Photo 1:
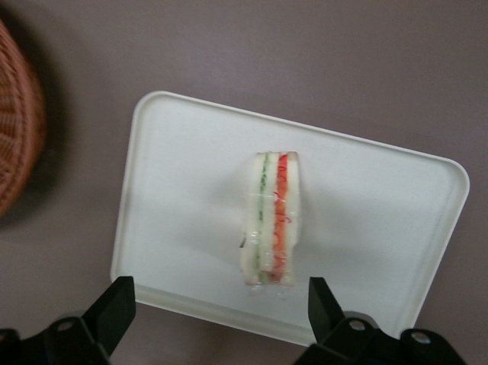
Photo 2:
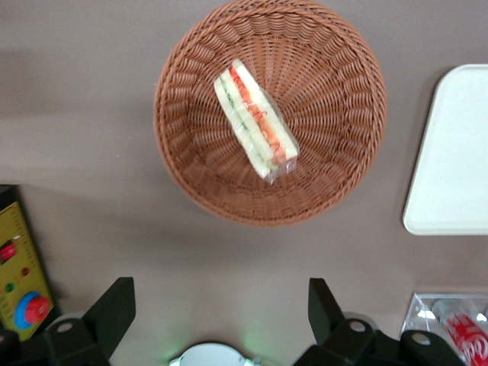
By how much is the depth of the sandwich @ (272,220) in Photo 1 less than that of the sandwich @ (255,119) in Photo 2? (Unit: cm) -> 5.1cm
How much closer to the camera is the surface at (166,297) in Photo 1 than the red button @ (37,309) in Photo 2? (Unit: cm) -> 11.1cm
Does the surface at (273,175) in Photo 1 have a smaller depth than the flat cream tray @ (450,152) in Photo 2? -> yes
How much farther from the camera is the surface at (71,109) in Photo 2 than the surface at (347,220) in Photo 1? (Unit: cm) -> 7.7cm
